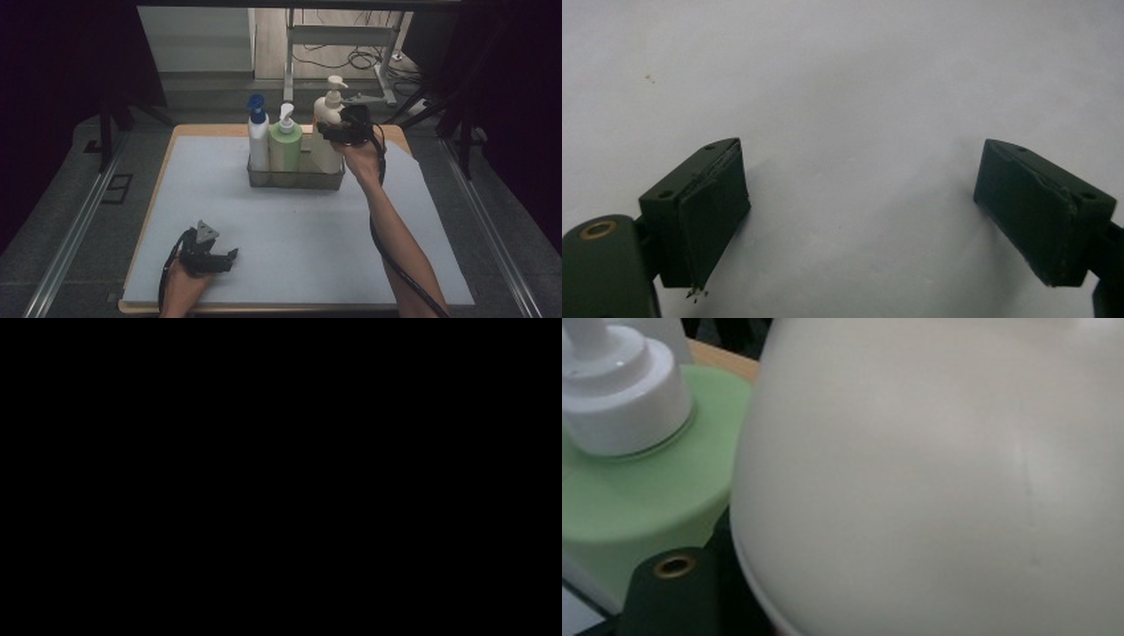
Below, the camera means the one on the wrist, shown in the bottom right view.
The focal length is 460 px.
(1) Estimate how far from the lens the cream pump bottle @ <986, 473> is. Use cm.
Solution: 5.6 centimeters
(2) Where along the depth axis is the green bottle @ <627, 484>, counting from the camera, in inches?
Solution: 5.5 inches
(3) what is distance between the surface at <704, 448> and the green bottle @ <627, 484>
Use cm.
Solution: 2.4 centimeters
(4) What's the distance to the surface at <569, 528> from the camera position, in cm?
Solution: 13.5 centimeters
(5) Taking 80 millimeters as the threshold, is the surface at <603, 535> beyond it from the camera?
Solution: Yes
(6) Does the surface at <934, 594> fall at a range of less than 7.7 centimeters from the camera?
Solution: Yes
